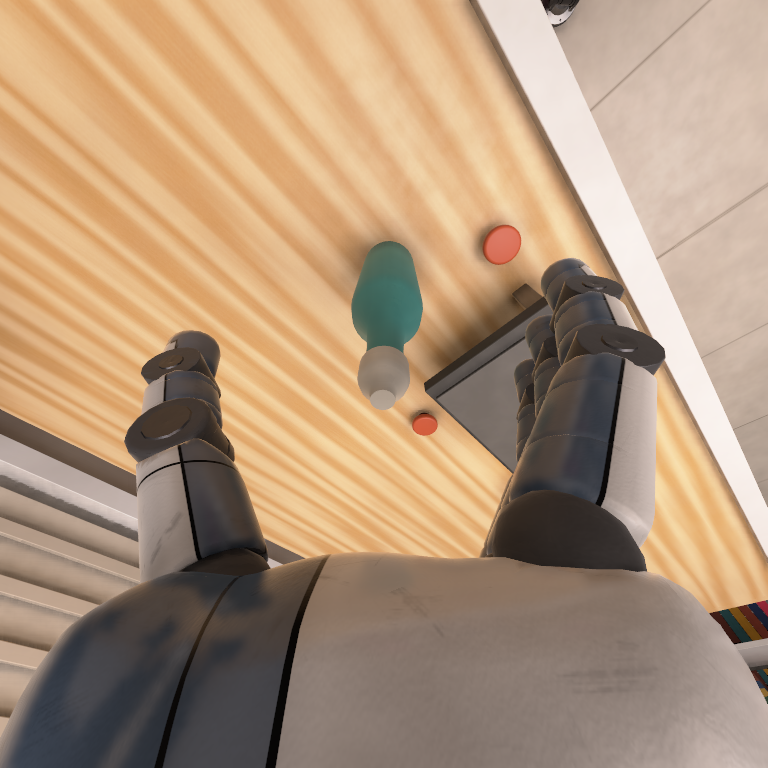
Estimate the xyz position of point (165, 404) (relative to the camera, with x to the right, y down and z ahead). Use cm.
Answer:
(-6.5, 0.6, 9.2)

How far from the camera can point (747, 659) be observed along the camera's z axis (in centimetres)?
213.1

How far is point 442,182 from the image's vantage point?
0.353 metres

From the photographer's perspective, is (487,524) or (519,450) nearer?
(519,450)

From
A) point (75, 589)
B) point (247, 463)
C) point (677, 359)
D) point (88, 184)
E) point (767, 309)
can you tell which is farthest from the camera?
point (767, 309)

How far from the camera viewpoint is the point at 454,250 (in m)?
0.393

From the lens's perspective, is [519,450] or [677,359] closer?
[519,450]

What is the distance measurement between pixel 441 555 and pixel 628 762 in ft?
2.991

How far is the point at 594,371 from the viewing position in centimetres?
6.2

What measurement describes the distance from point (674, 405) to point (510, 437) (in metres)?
0.340

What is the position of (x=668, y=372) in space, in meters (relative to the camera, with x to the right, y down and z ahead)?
(0.441, -0.018, 0.478)

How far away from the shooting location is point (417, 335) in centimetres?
46.1

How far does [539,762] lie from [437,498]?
27.74 inches

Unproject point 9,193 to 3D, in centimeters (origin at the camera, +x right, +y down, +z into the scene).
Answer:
(-44.9, -22.9, 37.0)

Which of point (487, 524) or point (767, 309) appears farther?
point (767, 309)

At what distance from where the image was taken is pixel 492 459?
607 mm

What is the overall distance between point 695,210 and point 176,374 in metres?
1.661

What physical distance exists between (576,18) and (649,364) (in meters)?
1.361

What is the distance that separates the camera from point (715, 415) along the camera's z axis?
1.683ft

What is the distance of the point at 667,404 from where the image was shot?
0.521 m

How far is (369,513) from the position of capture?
71.9 centimetres

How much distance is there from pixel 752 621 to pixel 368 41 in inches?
157.47

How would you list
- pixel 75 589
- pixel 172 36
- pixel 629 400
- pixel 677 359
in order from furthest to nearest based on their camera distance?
pixel 75 589 > pixel 677 359 > pixel 172 36 > pixel 629 400
